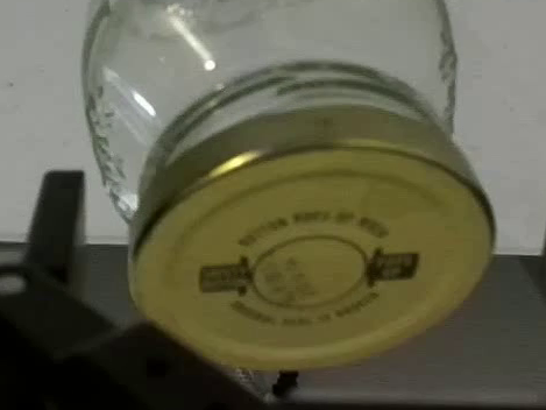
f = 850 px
In the real world, how wide is the yellow lid?
A. 136 mm B. 43 mm C. 93 mm D. 63 mm
D. 63 mm

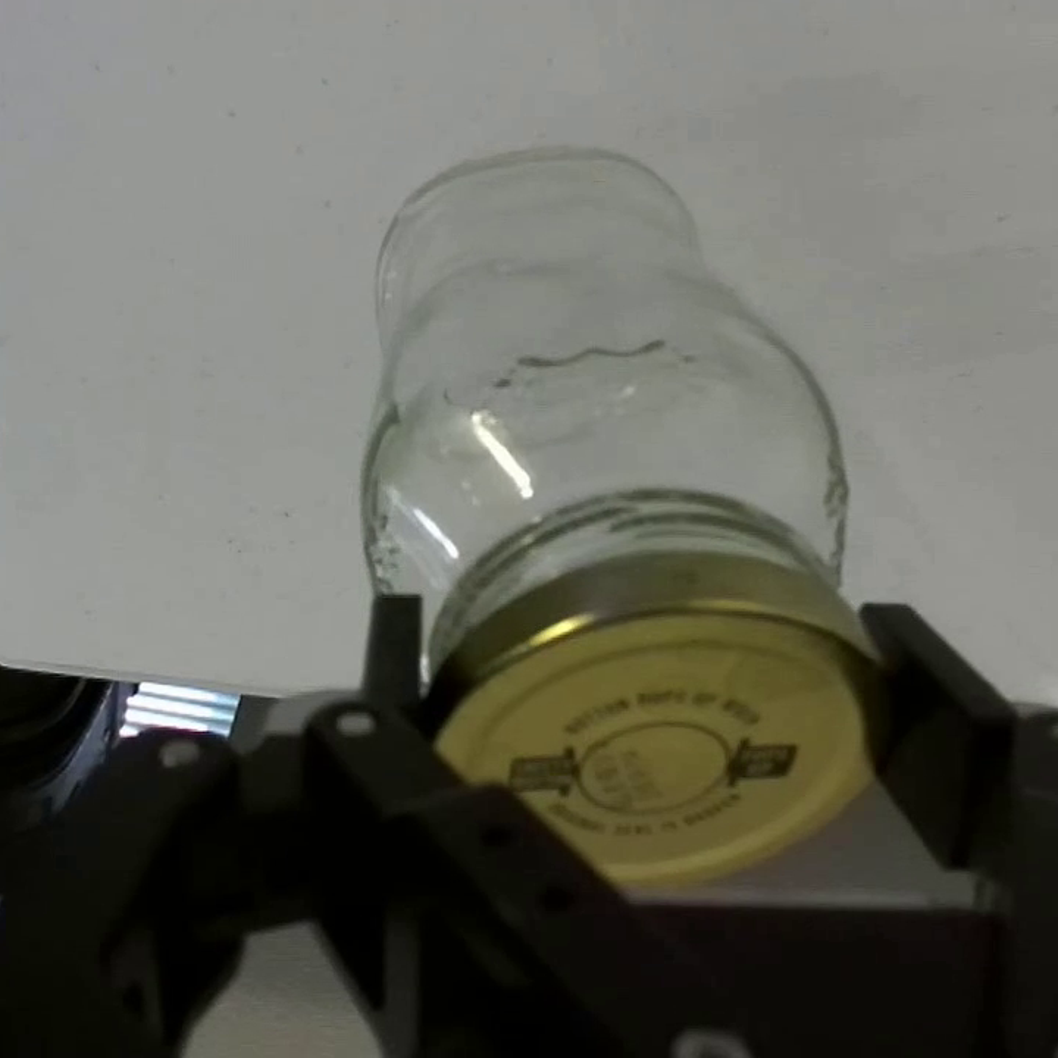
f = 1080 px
In the real world, how wide is the jar?
A. 80 mm B. 384 mm C. 135 mm D. 227 mm
A. 80 mm

